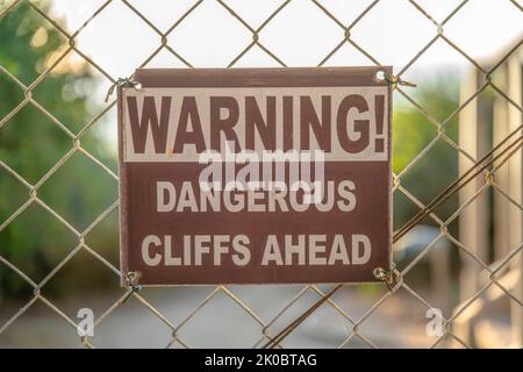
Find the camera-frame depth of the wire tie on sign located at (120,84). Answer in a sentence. Its depth is about 89.9 cm.
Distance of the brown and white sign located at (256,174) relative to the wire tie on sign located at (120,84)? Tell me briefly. approx 15.3 cm
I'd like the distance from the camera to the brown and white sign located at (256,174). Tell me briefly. Looks like 89.7 cm.
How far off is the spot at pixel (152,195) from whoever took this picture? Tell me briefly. Estimated at 90.0 cm.
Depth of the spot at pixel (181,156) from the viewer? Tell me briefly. About 89.7 cm.
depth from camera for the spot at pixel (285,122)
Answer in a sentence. I'd say 89.9 cm.
